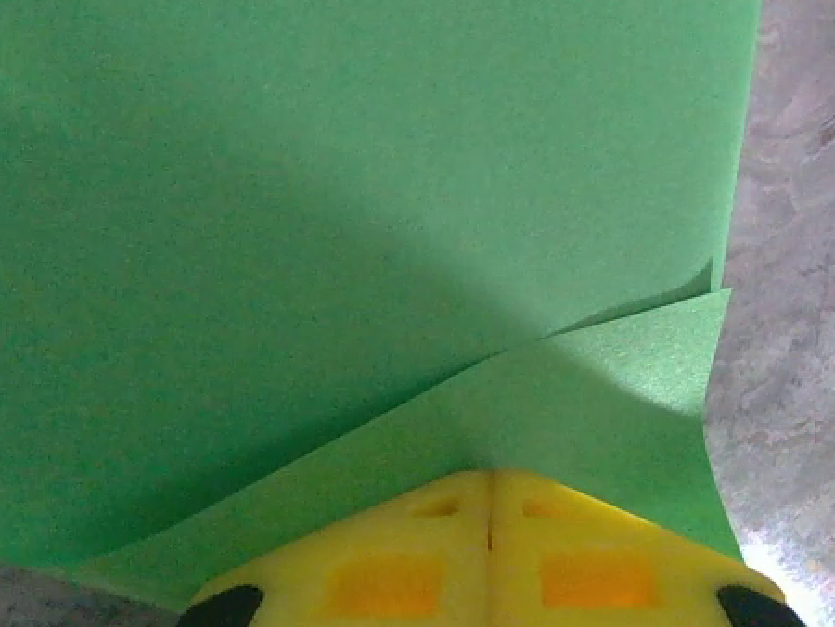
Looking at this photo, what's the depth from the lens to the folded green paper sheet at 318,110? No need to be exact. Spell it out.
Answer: three inches
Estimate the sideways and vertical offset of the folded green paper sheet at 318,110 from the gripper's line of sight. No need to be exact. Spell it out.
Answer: left by one inch, up by two inches
